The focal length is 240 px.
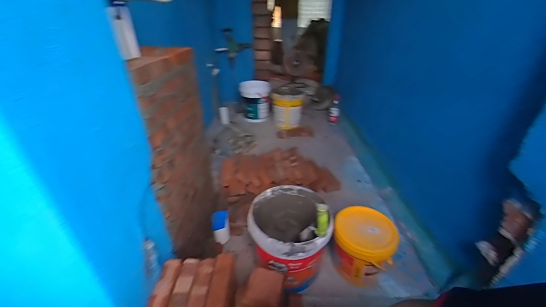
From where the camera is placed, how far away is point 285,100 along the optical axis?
2142mm

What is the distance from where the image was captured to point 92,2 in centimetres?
44.9

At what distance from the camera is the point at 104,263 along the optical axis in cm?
46.3

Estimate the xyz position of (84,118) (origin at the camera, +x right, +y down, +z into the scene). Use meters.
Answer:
(-0.345, -0.064, 0.436)

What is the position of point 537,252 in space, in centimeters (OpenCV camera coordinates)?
(70.3, 26.3, 63.4)

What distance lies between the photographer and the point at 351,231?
93.7 centimetres

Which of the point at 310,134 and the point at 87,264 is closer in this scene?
the point at 87,264

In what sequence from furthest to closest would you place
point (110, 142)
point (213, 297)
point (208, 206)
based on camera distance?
point (208, 206) → point (213, 297) → point (110, 142)

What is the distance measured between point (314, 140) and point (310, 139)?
1.44 inches

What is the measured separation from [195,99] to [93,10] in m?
0.595

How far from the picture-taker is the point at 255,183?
1442 mm

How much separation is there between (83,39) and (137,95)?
16.4cm

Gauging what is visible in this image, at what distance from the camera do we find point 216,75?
8.531 feet

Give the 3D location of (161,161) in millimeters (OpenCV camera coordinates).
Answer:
(-330, 24, 703)

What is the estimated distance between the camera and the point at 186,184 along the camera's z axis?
89.2 centimetres

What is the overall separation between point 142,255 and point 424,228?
1.284 m

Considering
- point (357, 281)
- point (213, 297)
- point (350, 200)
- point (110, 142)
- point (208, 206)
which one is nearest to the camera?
point (110, 142)

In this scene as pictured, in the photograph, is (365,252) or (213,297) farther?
(365,252)

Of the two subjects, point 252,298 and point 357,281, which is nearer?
point 252,298

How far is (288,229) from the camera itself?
1.122 m

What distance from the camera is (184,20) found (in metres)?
2.244

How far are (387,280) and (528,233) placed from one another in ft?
1.823

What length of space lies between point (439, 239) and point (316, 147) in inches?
50.78
